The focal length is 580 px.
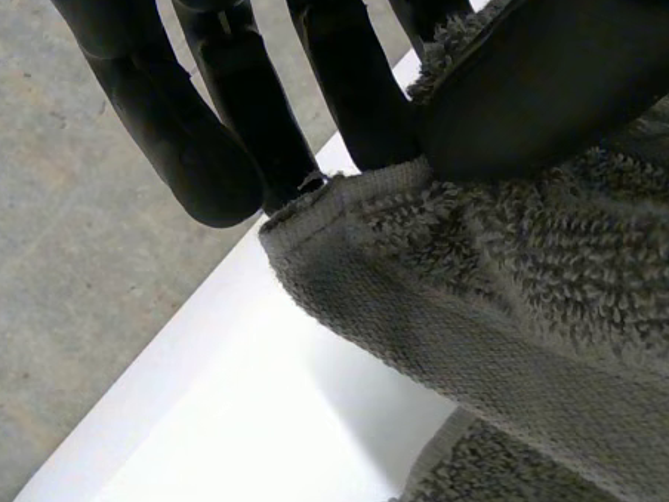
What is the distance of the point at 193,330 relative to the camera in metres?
0.436

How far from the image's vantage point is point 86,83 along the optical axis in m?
0.460

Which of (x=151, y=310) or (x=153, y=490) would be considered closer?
(x=153, y=490)

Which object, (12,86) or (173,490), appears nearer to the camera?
(173,490)

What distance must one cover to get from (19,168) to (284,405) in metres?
0.319

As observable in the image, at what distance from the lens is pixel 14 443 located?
0.489 meters

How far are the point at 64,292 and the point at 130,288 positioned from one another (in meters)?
0.049

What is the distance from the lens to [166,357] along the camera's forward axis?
1.444 feet

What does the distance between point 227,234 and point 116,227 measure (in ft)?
0.290

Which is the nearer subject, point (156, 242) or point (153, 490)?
point (153, 490)

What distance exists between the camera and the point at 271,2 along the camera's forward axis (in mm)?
492

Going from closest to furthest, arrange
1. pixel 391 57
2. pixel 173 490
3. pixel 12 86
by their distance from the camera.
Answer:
pixel 173 490, pixel 12 86, pixel 391 57

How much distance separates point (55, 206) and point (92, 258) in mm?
49

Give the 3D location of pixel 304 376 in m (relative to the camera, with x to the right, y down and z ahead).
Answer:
(-0.013, 0.056, 0.263)

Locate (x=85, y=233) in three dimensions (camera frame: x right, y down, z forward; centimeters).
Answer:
(-19.6, -1.4, 47.8)

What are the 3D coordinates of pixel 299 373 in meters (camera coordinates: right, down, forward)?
(-0.015, 0.055, 0.267)

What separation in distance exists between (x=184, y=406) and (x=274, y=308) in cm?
7.6

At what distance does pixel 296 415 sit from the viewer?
0.246 m

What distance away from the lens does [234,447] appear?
0.875ft

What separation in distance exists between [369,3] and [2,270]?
14.81 inches

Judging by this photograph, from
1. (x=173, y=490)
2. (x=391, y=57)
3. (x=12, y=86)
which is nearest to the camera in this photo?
(x=173, y=490)

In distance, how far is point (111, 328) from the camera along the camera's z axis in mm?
497

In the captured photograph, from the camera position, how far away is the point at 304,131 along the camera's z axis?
52.1 cm
